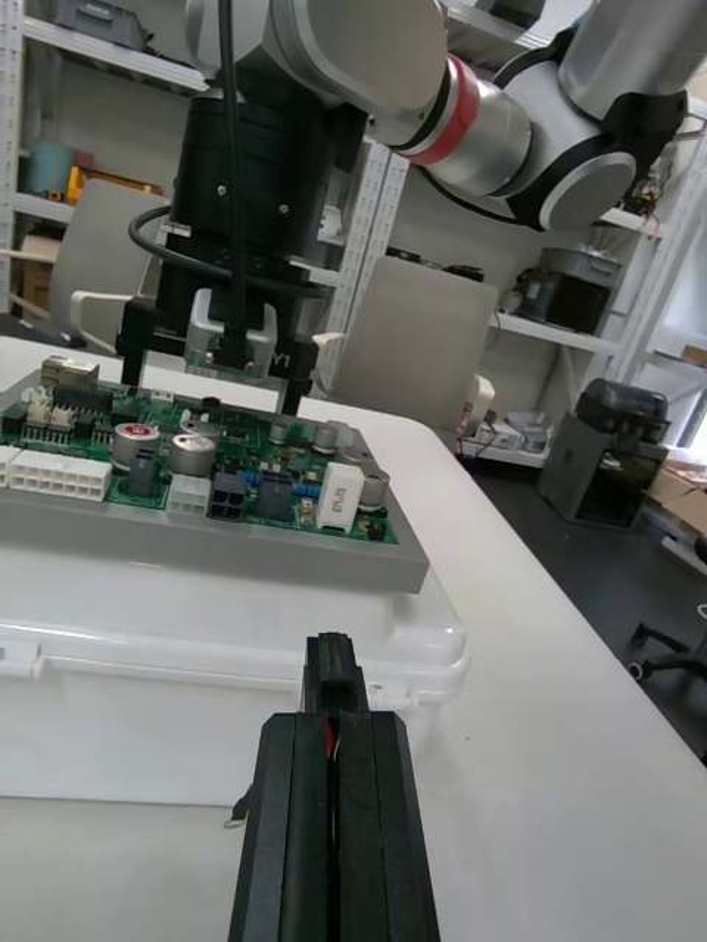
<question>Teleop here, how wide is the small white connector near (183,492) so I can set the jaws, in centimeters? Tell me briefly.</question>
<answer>Somewhere near 1.4 centimetres.</answer>
